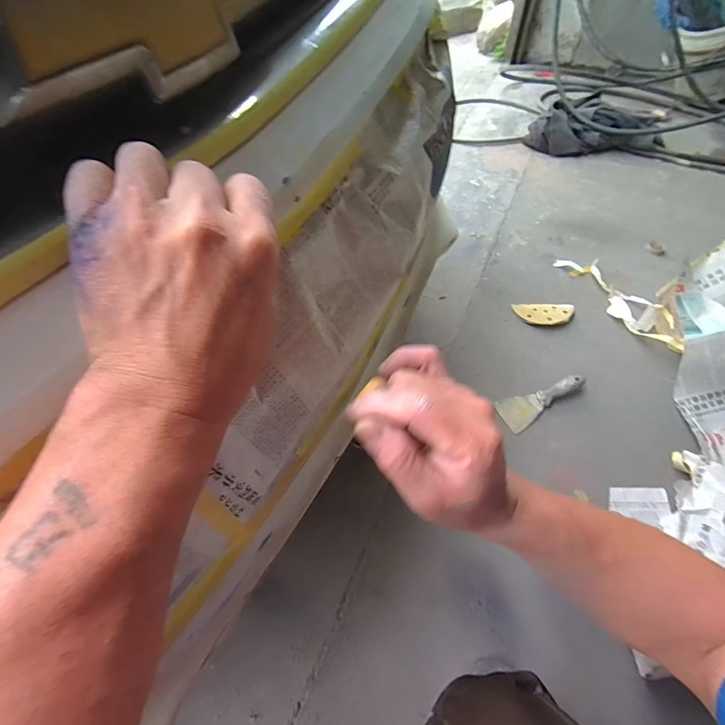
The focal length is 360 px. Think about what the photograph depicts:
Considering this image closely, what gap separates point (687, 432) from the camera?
720 millimetres

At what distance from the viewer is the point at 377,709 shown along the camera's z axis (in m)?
0.530

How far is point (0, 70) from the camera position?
14.0 centimetres

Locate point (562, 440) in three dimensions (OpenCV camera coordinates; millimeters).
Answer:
(403, 158, 730)

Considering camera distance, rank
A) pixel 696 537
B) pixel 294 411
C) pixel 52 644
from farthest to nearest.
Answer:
pixel 696 537 > pixel 294 411 > pixel 52 644

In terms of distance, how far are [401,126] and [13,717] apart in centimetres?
45.4

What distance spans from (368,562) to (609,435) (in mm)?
536

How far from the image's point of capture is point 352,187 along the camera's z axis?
0.312 metres

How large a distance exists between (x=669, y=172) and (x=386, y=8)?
1242 mm

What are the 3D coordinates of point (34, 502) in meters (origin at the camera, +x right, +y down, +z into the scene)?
(-0.116, 0.049, 0.128)

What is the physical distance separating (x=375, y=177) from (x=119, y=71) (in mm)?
210

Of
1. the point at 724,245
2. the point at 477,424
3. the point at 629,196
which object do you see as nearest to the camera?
the point at 477,424

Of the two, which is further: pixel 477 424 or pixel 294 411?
pixel 294 411

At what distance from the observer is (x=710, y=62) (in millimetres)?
1065

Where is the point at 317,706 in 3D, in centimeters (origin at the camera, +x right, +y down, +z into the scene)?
(-6.7, 50.7, 53.5)

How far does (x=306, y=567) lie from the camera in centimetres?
61.9

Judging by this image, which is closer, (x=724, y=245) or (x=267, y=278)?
(x=267, y=278)

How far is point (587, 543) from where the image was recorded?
0.801ft

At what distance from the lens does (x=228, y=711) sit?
1.748 ft

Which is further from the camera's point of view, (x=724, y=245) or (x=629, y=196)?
(x=629, y=196)

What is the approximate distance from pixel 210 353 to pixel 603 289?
102.1cm

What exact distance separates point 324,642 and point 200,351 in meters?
0.615

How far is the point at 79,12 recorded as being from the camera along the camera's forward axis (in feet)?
0.499
